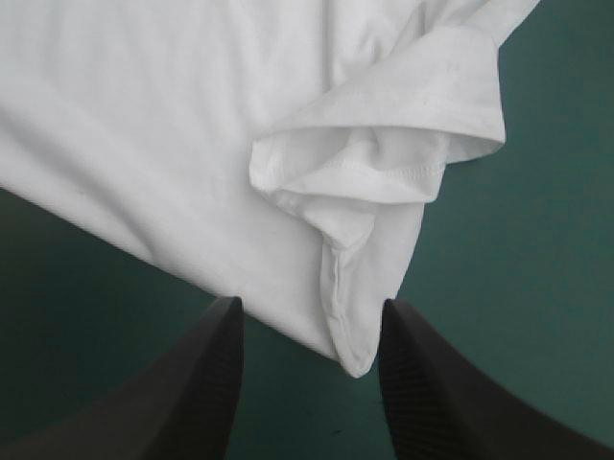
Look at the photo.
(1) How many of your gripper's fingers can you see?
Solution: I can see two fingers.
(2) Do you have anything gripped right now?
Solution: No, my gripper is open and isn't holding anything.
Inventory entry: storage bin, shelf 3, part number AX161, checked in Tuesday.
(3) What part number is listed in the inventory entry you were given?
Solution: Part number AX161.
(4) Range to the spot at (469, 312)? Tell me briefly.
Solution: 27.8 centimeters from the camera.
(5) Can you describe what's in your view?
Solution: A crumpled, partly folded piece of white fabric lies on a dark green surface, with the dark tips of my gripper at the bottom of the view.
